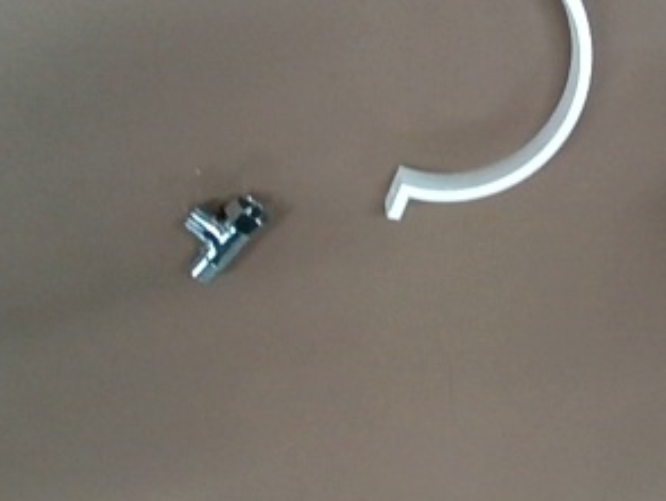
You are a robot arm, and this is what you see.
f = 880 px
Of the two, point (526, 89) and point (227, 384), the farther is point (227, 384).
Point (318, 384) appears at a camera distance of sixty centimetres.
Of the pair point (28, 26) and point (567, 381), the one farther out is point (567, 381).
